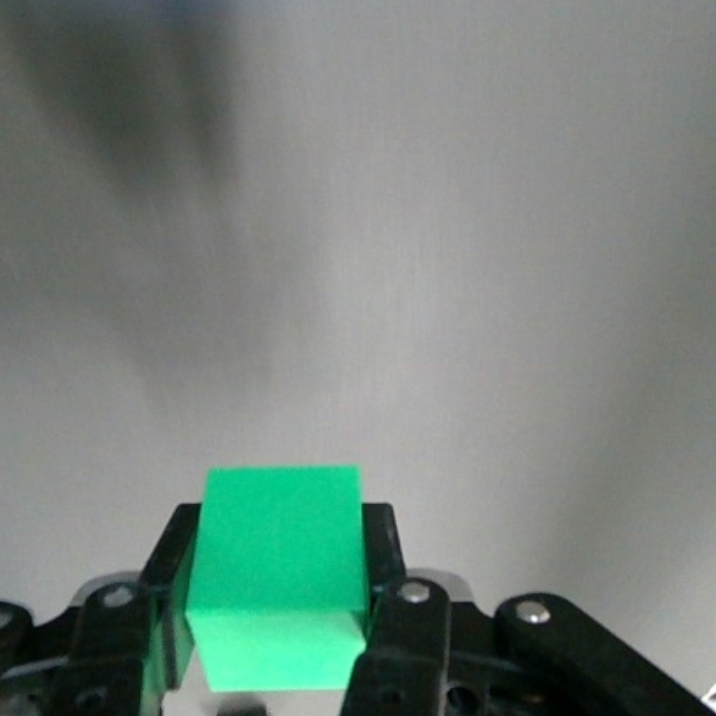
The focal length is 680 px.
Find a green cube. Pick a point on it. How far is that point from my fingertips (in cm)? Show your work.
Where the fingertips would meet: pixel (285, 571), depth ≈ 16.4 cm
Green cube: pixel (279, 579), depth ≈ 13.0 cm
Ahead = object depth - fingertip depth = 13.0 - 16.4 = -3.4 cm
Right of the fingertips ≈ 0.1 cm
Down from the fingertips ≈ -1.2 cm
Total distance = √(ahead² + right² + down²) = √((-3.4)² + 0.1² + (-1.2)²) = 3.6 cm
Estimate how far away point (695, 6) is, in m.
0.182
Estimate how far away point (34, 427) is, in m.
0.255
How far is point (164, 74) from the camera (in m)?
0.175
